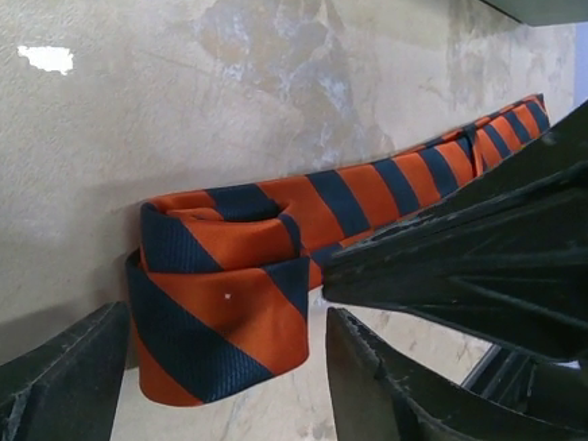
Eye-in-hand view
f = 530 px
**Question:** What's the camera's distance to the spot at (108, 211)?
**Answer:** Approximately 16.2 cm

**Question:** What's the camera's distance to the spot at (239, 42)?
**Answer:** Approximately 20.4 cm

**Question:** What's the camera's distance to the spot at (107, 30)?
**Answer:** Approximately 15.8 cm

**Question:** What's the camera's distance to the spot at (190, 291)?
**Answer:** Approximately 14.5 cm

**Question:** What's the camera's distance to the spot at (367, 161)?
**Answer:** Approximately 28.8 cm

**Question:** What's the camera's distance to the spot at (463, 376)?
**Answer:** Approximately 43.7 cm

